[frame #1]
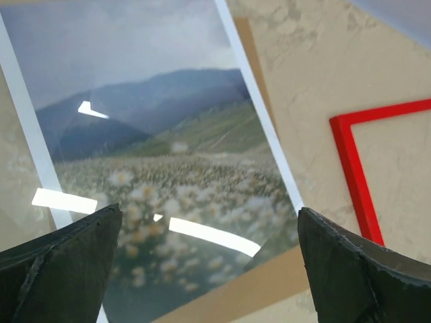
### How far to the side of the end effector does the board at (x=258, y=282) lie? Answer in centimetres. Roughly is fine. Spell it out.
Five centimetres right

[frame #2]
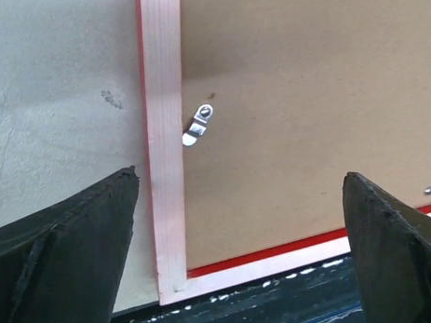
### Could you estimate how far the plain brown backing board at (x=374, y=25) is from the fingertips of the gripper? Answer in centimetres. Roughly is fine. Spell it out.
Thirteen centimetres

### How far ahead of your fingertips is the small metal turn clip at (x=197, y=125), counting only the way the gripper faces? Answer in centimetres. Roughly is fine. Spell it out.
Five centimetres

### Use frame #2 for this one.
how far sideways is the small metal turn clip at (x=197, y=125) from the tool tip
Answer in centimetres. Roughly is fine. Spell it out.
Three centimetres left

